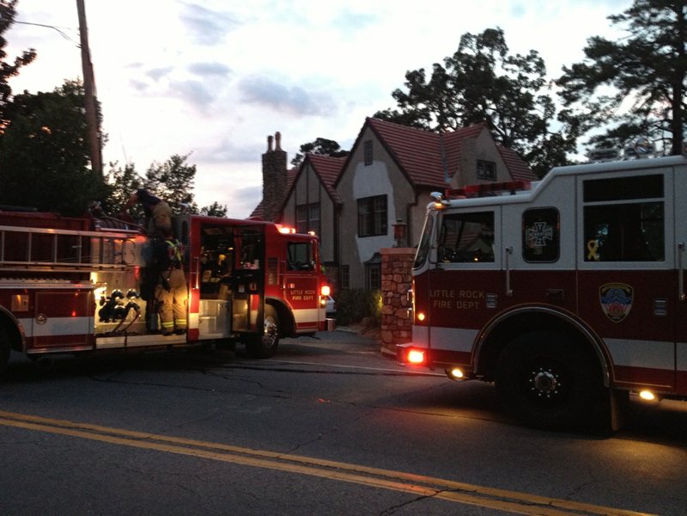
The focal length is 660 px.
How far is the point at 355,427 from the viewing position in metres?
6.77

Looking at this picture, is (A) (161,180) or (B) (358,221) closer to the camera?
(A) (161,180)

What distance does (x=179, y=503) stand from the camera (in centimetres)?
456

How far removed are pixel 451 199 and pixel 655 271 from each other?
2.36 metres

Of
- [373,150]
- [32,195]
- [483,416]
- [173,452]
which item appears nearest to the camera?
[173,452]

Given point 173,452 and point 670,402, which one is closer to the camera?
point 173,452

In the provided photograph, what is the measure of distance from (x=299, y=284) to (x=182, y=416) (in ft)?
18.5

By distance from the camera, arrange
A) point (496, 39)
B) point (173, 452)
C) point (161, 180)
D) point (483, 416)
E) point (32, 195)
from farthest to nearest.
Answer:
1. point (496, 39)
2. point (161, 180)
3. point (32, 195)
4. point (483, 416)
5. point (173, 452)

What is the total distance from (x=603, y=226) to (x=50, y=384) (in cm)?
739

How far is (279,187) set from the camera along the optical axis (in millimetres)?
31531

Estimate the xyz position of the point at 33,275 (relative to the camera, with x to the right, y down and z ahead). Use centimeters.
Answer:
(-431, 24, 923)

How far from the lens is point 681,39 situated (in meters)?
22.9

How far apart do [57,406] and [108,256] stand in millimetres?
2906

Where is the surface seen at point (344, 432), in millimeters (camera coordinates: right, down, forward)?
(13, 1728, 6598)

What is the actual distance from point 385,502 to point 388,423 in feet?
7.88

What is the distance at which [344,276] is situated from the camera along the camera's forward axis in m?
29.0

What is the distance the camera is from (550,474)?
5.29 meters

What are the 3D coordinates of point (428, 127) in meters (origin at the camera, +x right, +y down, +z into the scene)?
(5.74, -8.84, 45.09)

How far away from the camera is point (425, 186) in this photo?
25734 mm

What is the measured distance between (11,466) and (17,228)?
15.0 feet

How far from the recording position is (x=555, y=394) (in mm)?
6660

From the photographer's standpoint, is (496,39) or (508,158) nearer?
(508,158)

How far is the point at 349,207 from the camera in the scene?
93.7 feet
